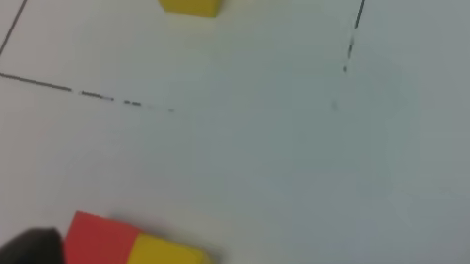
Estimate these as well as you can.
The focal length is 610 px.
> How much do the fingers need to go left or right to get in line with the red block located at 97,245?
Left by 4.4 in
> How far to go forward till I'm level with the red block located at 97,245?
8.0 in
